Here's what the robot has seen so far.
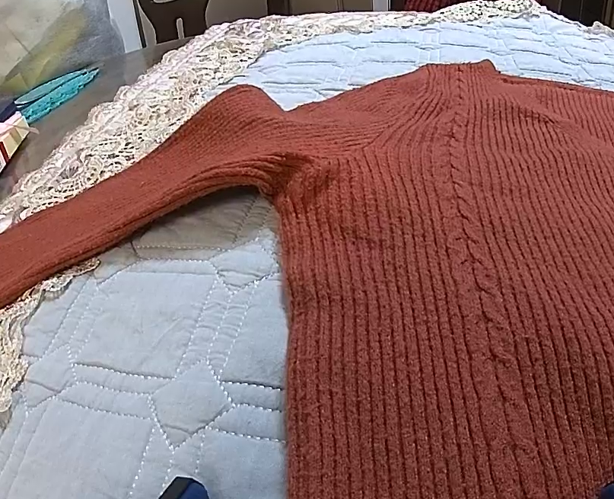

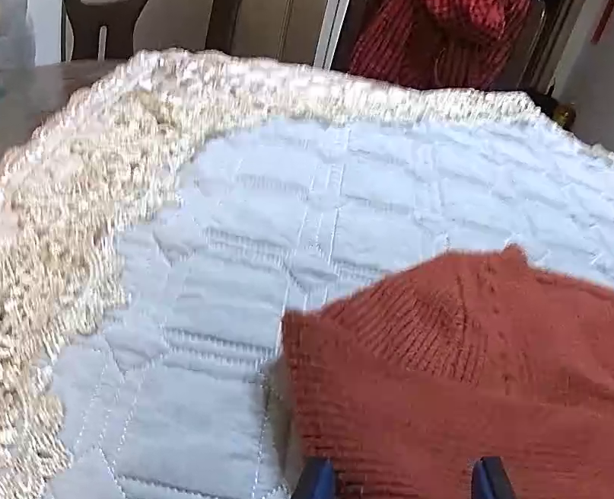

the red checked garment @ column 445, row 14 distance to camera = 31 in
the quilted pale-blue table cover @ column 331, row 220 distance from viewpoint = 10 in
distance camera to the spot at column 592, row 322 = 8 in
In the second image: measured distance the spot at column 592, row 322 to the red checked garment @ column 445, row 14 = 31 in
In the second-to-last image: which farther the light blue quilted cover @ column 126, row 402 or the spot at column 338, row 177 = the spot at column 338, row 177
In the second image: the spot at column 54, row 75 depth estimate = 18 in
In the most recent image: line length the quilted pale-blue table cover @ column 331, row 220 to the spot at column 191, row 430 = 5 in
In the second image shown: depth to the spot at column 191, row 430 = 6 in
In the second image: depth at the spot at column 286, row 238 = 9 in
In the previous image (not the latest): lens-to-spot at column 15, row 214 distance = 11 in
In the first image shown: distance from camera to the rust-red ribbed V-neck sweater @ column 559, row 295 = 5 in
